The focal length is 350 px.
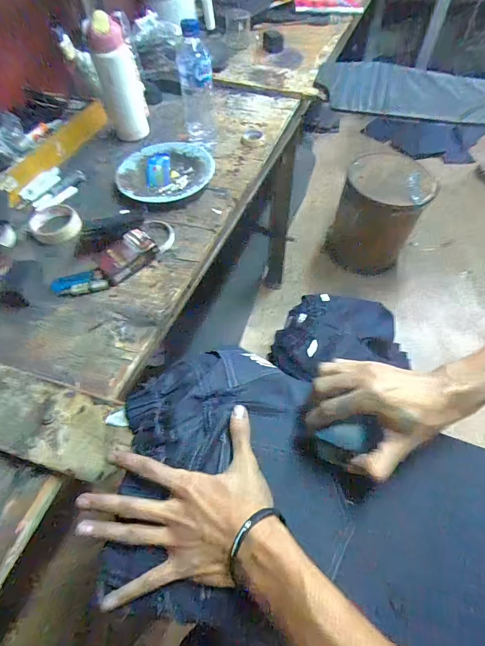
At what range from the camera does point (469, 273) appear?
1.751m

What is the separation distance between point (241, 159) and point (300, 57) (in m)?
0.630

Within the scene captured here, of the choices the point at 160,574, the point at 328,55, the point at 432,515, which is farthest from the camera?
the point at 328,55

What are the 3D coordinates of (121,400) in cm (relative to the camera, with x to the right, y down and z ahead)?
(-15.3, 9.8, 44.3)

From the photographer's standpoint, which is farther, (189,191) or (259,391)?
(189,191)

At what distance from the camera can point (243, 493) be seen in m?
0.324

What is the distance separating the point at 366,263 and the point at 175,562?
1.766 meters

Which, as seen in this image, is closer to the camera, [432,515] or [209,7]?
[432,515]

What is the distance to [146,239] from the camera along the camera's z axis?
57.6cm

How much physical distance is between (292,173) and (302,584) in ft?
6.193

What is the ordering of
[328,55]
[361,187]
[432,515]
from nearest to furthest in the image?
[432,515], [328,55], [361,187]

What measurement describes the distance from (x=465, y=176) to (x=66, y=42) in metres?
2.084

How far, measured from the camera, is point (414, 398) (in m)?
0.322

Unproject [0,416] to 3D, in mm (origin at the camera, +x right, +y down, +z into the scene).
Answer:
(-290, 112, 422)

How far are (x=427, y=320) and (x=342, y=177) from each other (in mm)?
982

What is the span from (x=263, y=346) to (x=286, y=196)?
0.929 meters

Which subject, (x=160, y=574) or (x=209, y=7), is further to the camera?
(x=209, y=7)

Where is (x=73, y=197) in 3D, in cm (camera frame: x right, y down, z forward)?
(-34.0, -25.2, 70.5)

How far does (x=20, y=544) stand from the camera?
369 millimetres

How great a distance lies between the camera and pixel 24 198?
71.5cm

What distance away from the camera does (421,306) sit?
164.8 cm

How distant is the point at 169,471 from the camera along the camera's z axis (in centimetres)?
34.3

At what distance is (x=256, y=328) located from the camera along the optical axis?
146.9cm
